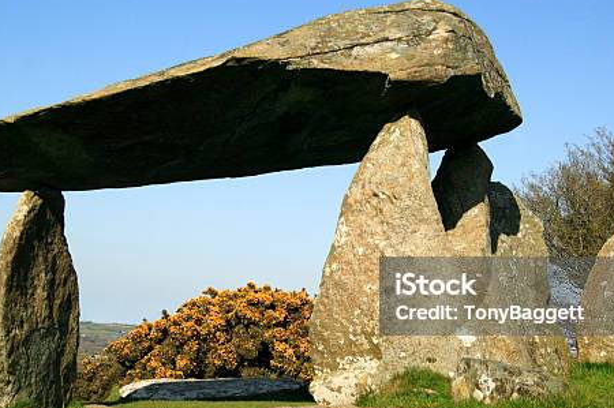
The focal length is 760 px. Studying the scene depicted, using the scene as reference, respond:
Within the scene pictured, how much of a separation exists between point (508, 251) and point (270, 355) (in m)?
9.08

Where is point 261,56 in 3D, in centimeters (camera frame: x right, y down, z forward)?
(-70, -226, 1161)

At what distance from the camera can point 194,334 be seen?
2332 centimetres

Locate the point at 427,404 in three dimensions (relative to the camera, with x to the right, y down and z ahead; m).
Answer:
(1.70, 2.83, 10.67)

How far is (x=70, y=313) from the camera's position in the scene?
15.5 metres

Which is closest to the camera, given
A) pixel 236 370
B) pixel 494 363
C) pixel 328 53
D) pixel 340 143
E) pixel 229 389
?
pixel 494 363

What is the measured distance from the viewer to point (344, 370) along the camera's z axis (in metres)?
12.4

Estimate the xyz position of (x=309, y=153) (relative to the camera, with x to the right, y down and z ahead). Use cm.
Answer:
(4, -100, 1495)

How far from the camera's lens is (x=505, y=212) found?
17.2 metres

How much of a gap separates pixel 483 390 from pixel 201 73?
242 inches

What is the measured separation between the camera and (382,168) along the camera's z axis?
13075 millimetres

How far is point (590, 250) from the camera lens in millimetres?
32325

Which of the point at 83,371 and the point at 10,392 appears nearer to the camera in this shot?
the point at 10,392

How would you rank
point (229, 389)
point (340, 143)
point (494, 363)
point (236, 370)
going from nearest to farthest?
1. point (494, 363)
2. point (340, 143)
3. point (229, 389)
4. point (236, 370)

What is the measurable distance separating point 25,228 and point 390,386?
7.53 meters

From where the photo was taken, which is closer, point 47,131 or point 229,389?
point 47,131

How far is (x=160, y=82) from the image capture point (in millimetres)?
11695

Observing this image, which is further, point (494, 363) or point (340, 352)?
point (340, 352)

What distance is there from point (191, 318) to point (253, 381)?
14.1 feet

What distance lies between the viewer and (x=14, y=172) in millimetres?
14332

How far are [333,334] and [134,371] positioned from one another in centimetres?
1284

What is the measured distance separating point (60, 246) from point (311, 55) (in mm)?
6860

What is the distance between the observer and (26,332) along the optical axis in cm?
1432
